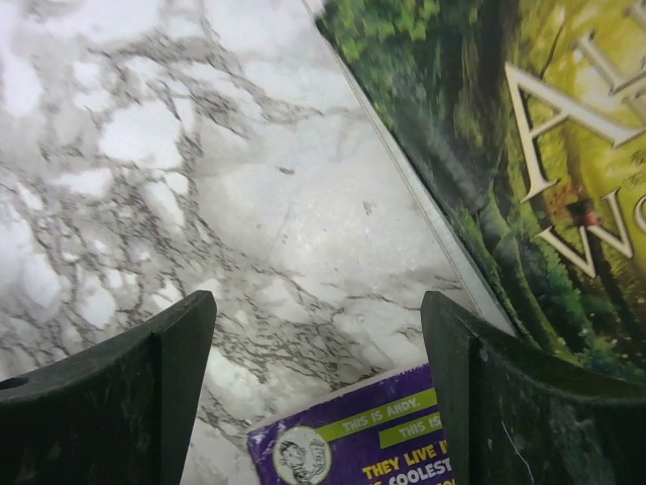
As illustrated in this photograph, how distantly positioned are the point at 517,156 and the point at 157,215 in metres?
0.188

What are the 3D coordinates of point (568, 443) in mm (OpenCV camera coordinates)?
(33, 27, 56)

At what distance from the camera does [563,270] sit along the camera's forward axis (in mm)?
110

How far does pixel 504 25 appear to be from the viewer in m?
0.120

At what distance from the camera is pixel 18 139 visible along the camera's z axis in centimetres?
27.6

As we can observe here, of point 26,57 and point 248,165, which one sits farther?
point 26,57

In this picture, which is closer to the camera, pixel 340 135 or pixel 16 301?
pixel 340 135

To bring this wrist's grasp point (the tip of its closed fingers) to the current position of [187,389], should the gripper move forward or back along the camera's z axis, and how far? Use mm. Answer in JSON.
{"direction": "back", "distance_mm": 30}

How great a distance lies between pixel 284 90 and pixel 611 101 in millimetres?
156

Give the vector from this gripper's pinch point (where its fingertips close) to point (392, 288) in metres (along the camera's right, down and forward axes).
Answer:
(0.034, 0.002, 0.049)

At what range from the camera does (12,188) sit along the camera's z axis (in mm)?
272

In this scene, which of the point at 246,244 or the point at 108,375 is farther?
the point at 246,244

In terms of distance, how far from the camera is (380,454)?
16.6 cm

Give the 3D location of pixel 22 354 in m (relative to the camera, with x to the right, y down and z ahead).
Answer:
(-0.173, 0.064, 0.254)

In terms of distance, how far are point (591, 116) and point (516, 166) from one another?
0.022 metres

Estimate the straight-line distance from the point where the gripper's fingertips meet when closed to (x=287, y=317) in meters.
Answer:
0.065

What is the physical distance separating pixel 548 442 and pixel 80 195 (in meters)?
0.267

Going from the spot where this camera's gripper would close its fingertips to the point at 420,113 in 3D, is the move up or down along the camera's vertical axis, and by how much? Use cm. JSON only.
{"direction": "up", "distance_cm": 5.6}

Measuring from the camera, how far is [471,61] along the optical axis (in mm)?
122

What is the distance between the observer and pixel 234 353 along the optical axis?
0.709ft

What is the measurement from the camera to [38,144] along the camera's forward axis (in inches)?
10.66

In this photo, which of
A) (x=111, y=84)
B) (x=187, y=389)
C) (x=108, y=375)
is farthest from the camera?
(x=111, y=84)

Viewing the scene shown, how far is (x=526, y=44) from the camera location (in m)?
0.118

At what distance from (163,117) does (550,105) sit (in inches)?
7.99

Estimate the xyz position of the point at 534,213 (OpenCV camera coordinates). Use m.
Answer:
(0.056, -0.008, 0.113)

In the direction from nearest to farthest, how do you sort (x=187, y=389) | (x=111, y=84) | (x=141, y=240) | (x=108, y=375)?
1. (x=108, y=375)
2. (x=187, y=389)
3. (x=141, y=240)
4. (x=111, y=84)

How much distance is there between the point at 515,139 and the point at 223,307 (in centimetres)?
15.8
